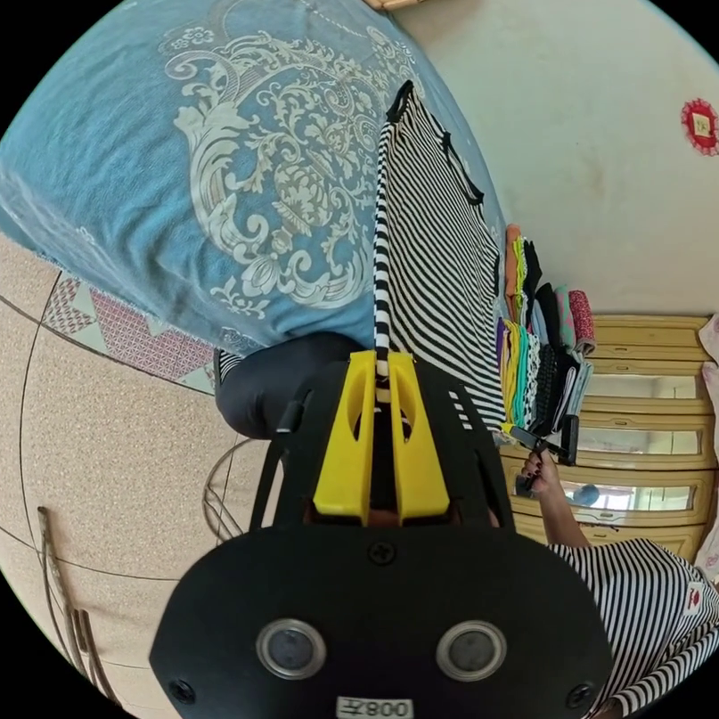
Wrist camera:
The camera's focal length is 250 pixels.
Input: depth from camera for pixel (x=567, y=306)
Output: about 112.0 cm
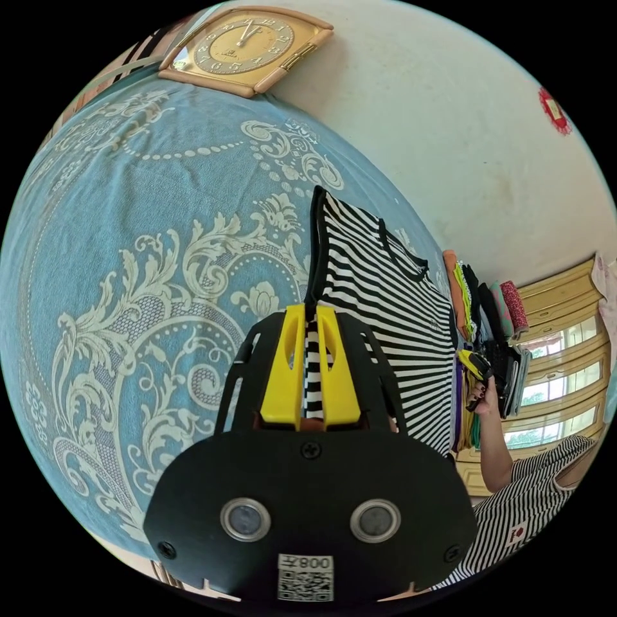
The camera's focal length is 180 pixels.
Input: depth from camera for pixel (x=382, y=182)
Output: about 49.0 cm
